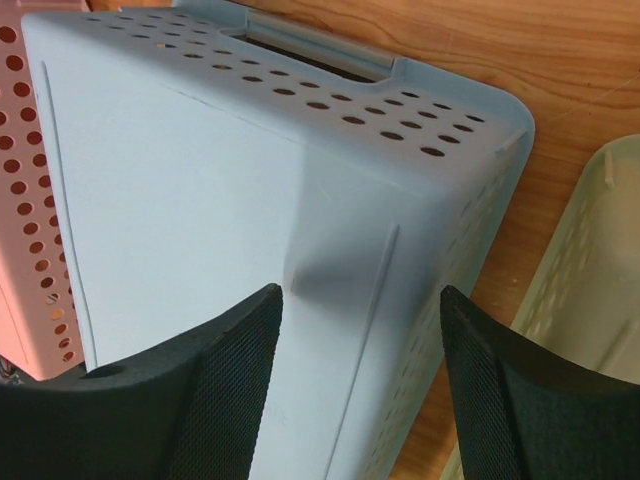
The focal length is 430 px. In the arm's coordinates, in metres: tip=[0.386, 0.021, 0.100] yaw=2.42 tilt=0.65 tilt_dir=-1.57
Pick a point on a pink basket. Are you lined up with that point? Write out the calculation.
Pink basket: at (14, 294)
Going straight down, the gripper lands at: (360, 293)
Gap right in the picture ≈ -0.271 m
Gap up in the picture ≈ -0.075 m
Picture right, in the arm's axes = (cos(yaw), sin(yaw)) = (cos(2.42), sin(2.42)) = (-0.751, 0.661)
Picture up, in the arm's axes = (-sin(yaw), cos(yaw)) = (-0.661, -0.751)
Move = gap right * picture right + gap up * picture up = -0.271 * (-0.751, 0.661) + (-0.075) * (-0.661, -0.751) = (0.253, -0.123) m
New position = tip + move = (0.386, 0.021) + (0.253, -0.123) = (0.639, -0.102) m
Length of the move = sqrt(0.253^2 + (-0.123)^2) = 0.281 m
Lined up (within 0.02 m)? 0.281 >= 0.02, so no
